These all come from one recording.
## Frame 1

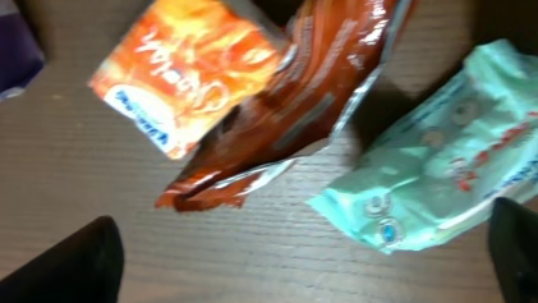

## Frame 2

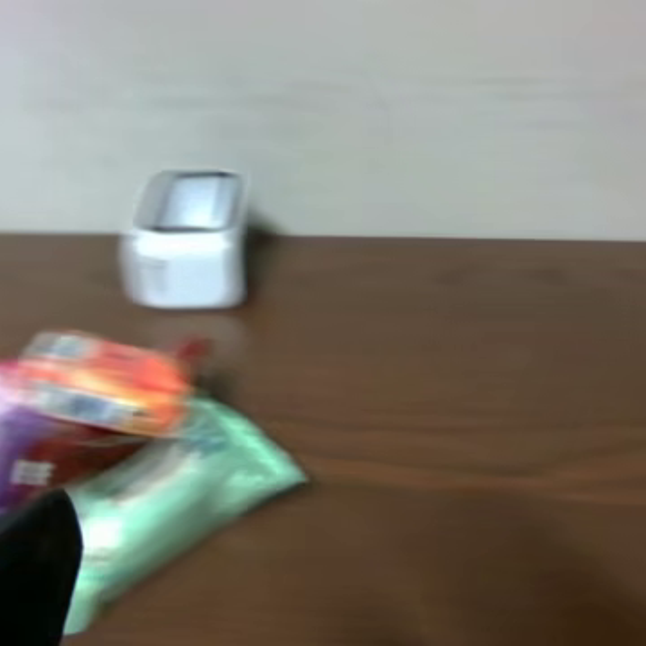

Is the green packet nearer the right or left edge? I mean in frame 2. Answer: left
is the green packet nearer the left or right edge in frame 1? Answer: right
